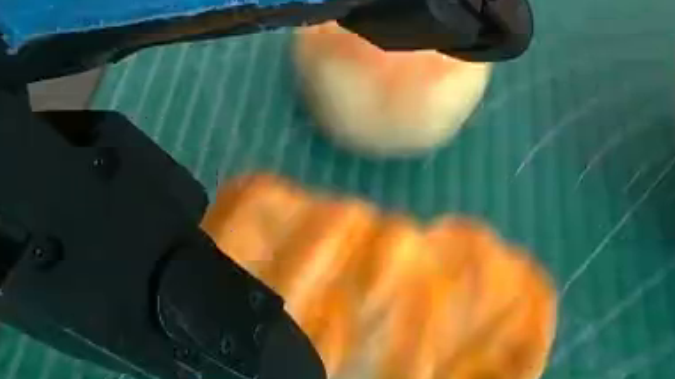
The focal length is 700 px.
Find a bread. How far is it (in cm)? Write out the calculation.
Position in the image: (383, 103)
Endpoints: (295, 73), (467, 119)
Size in the image = sqrt((467 - 295)^2 + (119 - 73)^2) = 178 px
True size: about 6.5 cm
Depth = focal length * true size / size in the image = 700 * 6.5 / 178 = 25.6 cm
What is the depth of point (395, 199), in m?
0.259
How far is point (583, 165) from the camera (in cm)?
27.7
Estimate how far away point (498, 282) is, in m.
0.195
